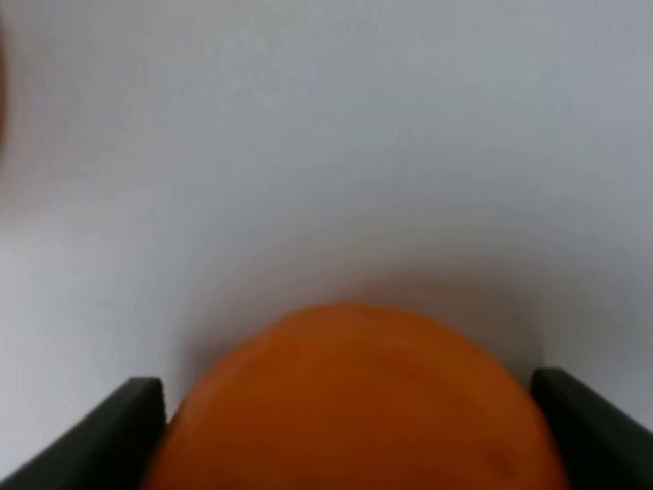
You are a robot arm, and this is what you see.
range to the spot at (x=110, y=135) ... 121 mm
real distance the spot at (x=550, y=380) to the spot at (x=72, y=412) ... 87 mm
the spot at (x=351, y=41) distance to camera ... 113 mm
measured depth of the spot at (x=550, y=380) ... 120 mm
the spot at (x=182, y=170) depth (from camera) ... 122 mm
